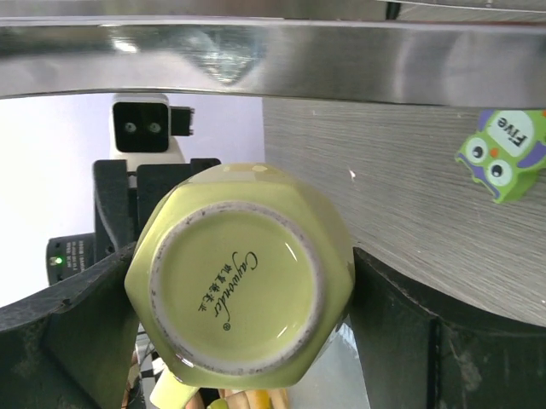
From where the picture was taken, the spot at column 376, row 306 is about 113 millimetres away.
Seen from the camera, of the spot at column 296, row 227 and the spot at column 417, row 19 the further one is the spot at column 417, row 19.
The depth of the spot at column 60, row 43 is 92 millimetres.
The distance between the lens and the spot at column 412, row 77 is 94 millimetres.
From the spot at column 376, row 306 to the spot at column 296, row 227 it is 38 millimetres.
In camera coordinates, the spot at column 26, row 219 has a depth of 697 millimetres.
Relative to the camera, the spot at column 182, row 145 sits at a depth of 769 millimetres.
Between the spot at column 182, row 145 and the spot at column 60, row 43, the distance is 695 millimetres.
